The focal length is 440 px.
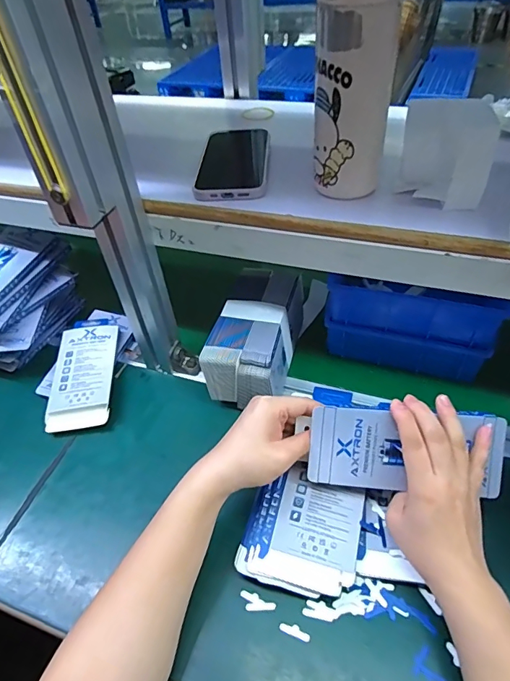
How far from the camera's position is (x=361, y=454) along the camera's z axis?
1.352 ft

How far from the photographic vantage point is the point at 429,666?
363mm

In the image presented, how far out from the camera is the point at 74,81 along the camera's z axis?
1.113 ft

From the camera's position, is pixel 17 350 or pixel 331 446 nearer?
pixel 331 446

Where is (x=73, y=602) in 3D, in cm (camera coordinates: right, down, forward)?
(-17.1, 24.7, 41.7)

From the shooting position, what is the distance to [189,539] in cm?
37.3

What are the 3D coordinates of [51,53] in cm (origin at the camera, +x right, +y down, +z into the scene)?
(-14.5, -20.5, 31.5)

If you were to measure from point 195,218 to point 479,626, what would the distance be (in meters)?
0.424

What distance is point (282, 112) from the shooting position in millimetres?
603

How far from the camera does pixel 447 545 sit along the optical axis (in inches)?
13.99

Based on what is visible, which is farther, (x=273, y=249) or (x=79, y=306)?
(x=79, y=306)

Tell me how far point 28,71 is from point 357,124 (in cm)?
25.5

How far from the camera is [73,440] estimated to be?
53.5 cm

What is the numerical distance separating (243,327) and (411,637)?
1.115ft

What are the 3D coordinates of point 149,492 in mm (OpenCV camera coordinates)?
(-116, 168, 490)

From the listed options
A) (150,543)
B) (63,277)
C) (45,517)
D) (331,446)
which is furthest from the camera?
(63,277)

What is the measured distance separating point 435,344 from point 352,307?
10.6 cm

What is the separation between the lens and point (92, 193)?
1.271ft

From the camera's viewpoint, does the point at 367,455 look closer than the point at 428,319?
Yes

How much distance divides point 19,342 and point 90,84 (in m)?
0.346

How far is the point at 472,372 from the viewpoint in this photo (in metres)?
0.535

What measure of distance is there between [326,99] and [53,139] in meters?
0.222

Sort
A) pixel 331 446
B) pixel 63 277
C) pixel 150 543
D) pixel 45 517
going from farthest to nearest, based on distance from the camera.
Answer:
pixel 63 277
pixel 45 517
pixel 331 446
pixel 150 543
